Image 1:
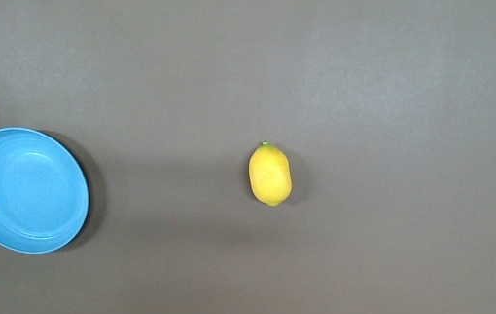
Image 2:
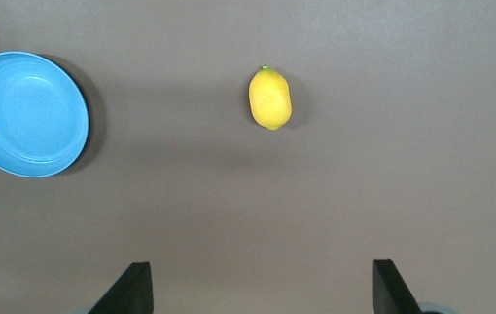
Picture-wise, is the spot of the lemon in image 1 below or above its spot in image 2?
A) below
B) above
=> A
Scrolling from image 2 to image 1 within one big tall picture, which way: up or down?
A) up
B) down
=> A
